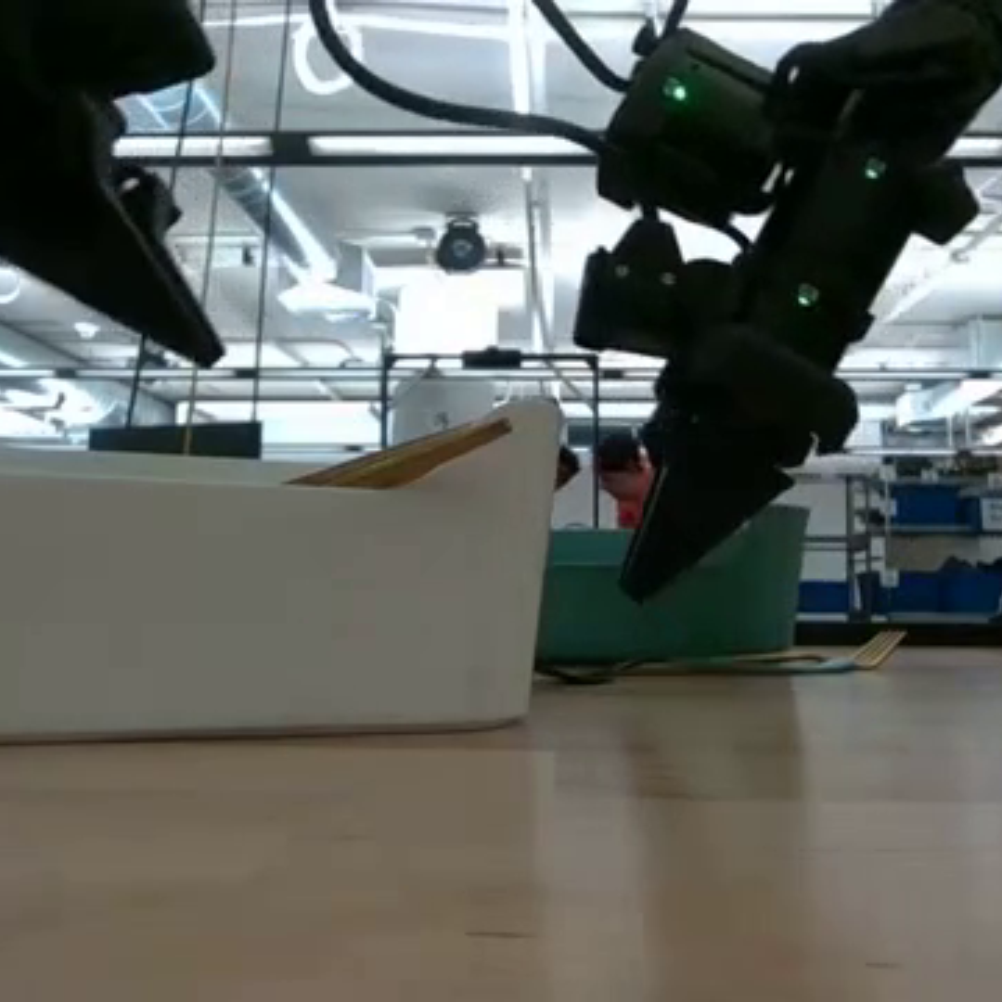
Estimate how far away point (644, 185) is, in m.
0.396
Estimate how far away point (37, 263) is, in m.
0.284
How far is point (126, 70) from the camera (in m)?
0.331
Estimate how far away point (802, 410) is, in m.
0.297
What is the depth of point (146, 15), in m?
0.304
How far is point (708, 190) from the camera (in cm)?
37.9
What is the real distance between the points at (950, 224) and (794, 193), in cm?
7.0
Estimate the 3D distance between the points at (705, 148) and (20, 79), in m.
0.243
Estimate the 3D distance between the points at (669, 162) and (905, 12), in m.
0.107
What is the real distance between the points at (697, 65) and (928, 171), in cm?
10.4
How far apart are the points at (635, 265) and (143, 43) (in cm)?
19.1
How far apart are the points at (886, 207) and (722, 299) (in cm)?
7.6
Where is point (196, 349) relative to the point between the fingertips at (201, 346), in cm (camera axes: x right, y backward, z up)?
-0.8, -1.5, 0.2
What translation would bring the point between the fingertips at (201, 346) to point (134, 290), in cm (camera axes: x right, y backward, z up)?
-1.1, 2.8, 1.3
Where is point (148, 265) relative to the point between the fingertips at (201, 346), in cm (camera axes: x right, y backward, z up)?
-0.7, 2.8, 2.2
